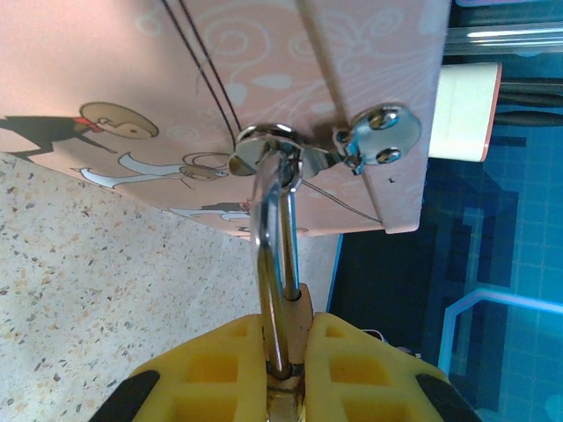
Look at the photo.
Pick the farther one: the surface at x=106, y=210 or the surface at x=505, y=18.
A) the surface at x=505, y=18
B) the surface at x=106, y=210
A
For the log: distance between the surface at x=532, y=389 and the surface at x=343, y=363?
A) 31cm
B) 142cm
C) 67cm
C
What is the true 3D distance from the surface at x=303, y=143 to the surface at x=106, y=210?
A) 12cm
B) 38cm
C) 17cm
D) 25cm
A
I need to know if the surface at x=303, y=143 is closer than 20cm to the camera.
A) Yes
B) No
A
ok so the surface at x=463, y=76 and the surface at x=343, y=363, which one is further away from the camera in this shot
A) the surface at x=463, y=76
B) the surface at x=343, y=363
A
